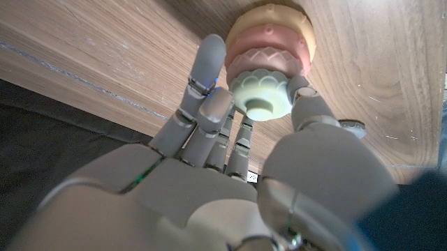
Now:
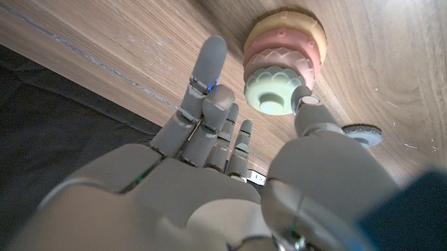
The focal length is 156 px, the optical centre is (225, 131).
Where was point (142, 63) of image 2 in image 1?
[109, 68]
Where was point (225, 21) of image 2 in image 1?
[195, 18]
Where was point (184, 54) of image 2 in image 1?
[154, 56]
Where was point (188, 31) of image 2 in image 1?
[155, 32]
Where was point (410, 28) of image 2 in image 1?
[392, 22]
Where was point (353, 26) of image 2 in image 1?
[334, 21]
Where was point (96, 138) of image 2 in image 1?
[68, 152]
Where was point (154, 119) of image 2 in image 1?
[133, 126]
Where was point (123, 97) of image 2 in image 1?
[95, 106]
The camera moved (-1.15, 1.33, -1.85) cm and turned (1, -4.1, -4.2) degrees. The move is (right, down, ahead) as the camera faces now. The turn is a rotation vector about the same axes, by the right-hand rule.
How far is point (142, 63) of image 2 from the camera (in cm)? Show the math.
Match in image 1: (109, 68)
Lens distortion: small, but non-square pixels can throw off triangulation
Estimated depth: about 30.8 cm
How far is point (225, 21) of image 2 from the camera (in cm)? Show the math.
Match in image 1: (195, 18)
Lens distortion: small, but non-square pixels can throw off triangulation
Estimated depth: about 18.3 cm
